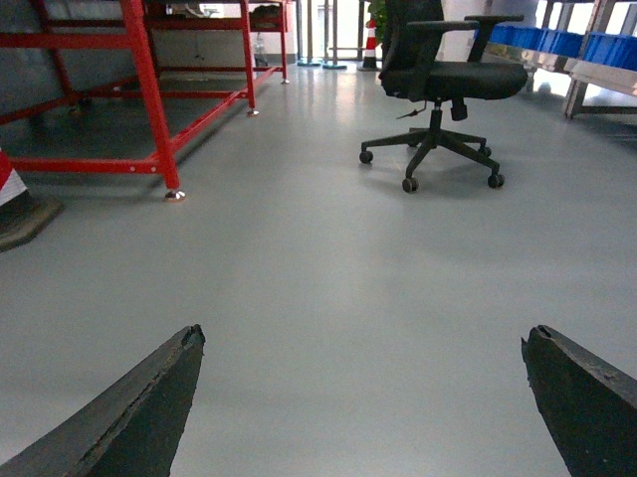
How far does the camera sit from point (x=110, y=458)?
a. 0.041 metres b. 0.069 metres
b
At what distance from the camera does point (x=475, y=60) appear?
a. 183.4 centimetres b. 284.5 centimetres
a
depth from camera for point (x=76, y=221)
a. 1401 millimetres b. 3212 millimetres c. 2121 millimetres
a
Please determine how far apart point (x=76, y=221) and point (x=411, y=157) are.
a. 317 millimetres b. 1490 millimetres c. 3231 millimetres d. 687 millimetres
b
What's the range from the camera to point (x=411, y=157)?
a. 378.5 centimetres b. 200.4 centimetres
b
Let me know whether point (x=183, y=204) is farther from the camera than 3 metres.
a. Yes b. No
b
